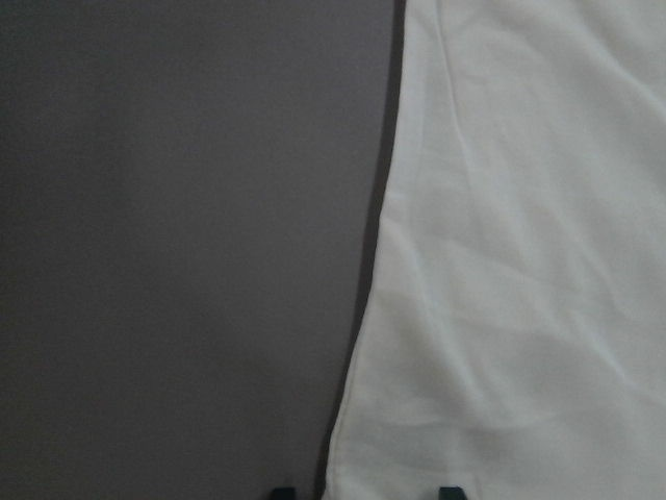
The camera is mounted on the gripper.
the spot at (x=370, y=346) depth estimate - 15 centimeters.
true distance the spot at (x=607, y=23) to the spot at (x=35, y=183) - 19 centimeters.
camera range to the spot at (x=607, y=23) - 17 centimeters.
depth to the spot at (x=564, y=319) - 16 centimeters.
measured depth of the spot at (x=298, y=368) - 15 centimeters.
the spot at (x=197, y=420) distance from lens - 15 centimeters.
